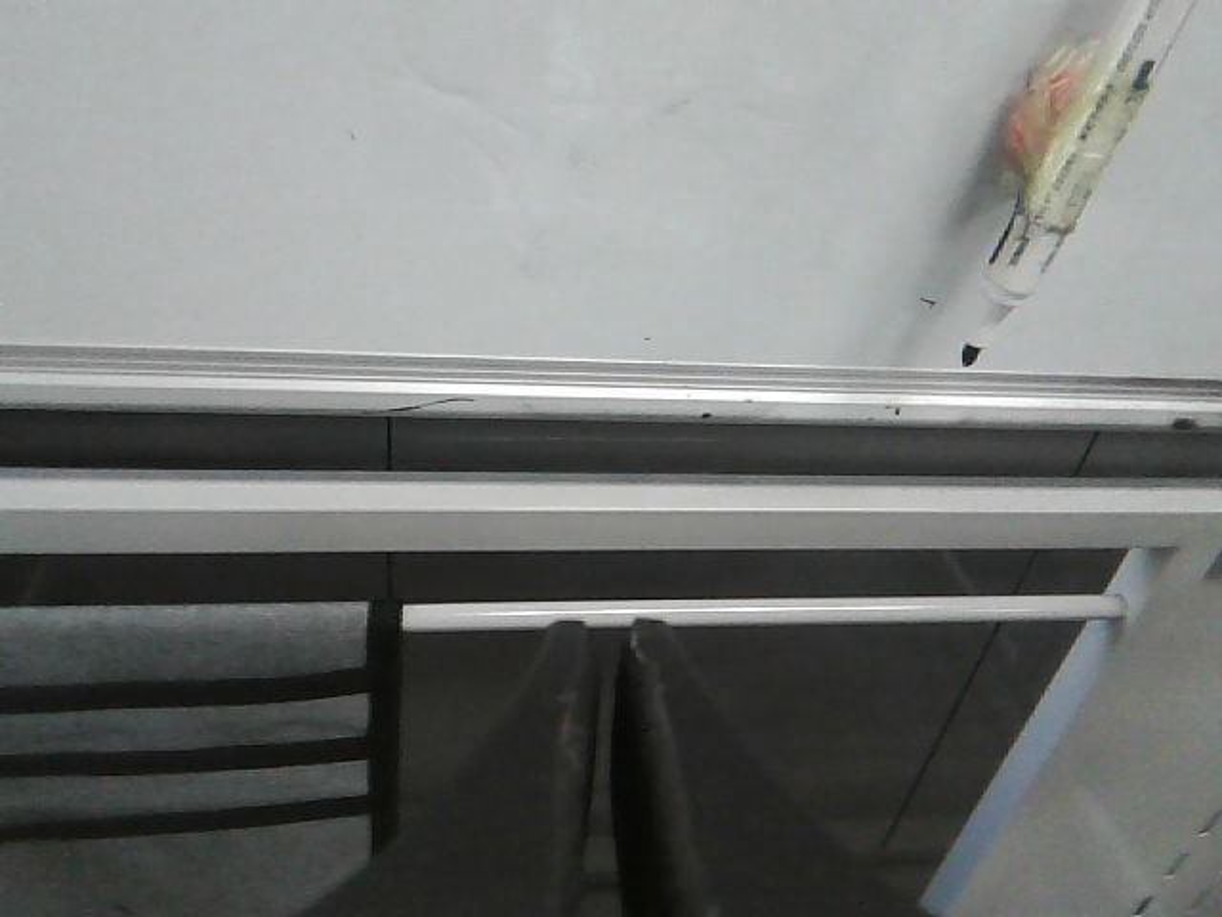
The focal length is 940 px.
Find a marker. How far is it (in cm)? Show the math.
Location: (1083, 96)
Edge pixels: (1006, 143), (1092, 190)
Apparent size = √((1092 - 1006)² + (190 - 143)²) = 98 px
Physical size ≈ 2.5 cm
Depth = focal length · physical size / apparent size = 940 · 2.5 / 98 = 24.0 cm
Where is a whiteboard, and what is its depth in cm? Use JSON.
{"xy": [592, 180], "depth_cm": 24.6}
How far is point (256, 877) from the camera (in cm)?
40.0
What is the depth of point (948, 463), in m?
0.334
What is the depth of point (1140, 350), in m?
0.307
